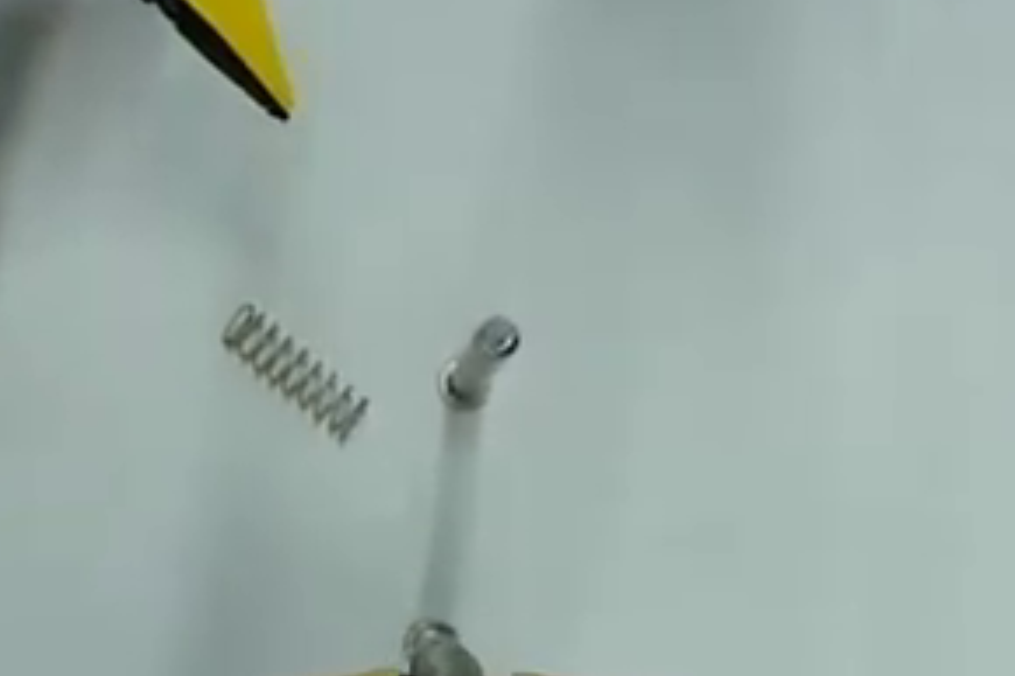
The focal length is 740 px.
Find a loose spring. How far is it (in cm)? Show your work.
Location: (295, 373)
Opposite edges: (228, 318), (358, 425)
Size in the image = sqrt((358 - 228)^2 + (425 - 318)^2) = 168 px
Actual size: about 5.6 cm
Distance = focal length * actual size / size in the image = 740 * 5.6 / 168 = 24.7 cm
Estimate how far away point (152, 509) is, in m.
0.222
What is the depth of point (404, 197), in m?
0.260
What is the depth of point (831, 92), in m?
0.304
